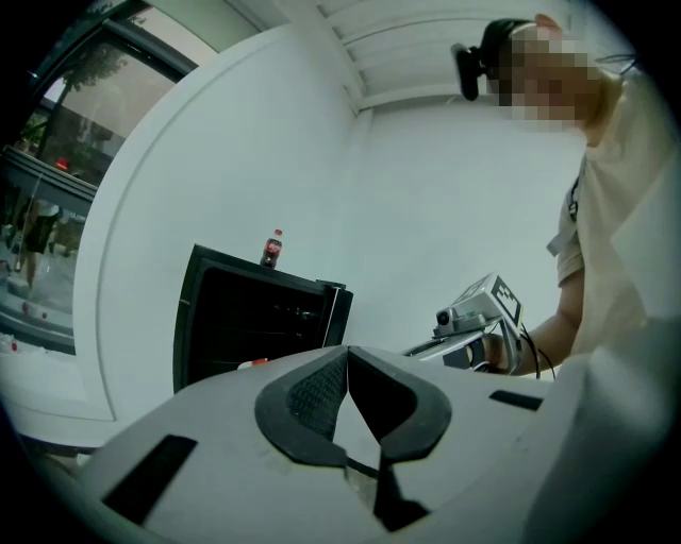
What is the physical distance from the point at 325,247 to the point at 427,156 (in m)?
0.884

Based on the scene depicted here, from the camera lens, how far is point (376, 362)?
0.262ft

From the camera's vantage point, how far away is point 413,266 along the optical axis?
29.07 inches

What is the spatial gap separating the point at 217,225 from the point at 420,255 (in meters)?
0.894

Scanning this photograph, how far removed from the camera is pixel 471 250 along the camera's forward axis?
63.0cm

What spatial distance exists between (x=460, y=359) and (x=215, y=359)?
26.50 inches

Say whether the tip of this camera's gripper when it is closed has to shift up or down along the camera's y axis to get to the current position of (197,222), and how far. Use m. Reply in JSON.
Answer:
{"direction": "up", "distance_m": 0.232}

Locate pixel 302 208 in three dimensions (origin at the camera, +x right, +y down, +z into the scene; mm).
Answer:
(-233, -357, 862)

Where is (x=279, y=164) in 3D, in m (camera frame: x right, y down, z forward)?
(-0.323, -0.541, 0.687)

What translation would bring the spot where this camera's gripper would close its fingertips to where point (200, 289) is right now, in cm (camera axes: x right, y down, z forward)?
(-27.8, -1.9, 13.3)

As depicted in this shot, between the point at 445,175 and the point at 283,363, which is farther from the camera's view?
the point at 445,175

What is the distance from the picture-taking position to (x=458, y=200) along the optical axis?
701 millimetres

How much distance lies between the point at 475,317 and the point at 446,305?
0.593 meters

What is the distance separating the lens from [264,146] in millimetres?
595

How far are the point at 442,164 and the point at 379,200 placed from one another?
46.2cm

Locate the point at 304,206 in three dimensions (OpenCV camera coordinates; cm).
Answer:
(-22.3, -37.3, 87.0)

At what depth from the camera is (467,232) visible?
2.141ft

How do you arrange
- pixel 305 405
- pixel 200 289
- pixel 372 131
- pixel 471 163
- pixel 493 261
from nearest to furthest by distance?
pixel 305 405
pixel 200 289
pixel 493 261
pixel 471 163
pixel 372 131

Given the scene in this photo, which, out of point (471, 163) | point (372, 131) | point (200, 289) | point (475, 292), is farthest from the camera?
point (372, 131)

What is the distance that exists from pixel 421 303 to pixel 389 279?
0.188 meters

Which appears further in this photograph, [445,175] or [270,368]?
[445,175]

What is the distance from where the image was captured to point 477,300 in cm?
14.4

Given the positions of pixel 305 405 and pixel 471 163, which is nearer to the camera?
pixel 305 405

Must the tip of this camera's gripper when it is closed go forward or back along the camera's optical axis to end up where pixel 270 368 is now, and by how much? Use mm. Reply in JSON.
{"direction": "back", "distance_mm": 40}

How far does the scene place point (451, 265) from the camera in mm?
660

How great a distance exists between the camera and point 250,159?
1.845 ft

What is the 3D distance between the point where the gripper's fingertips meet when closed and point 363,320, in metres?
0.706
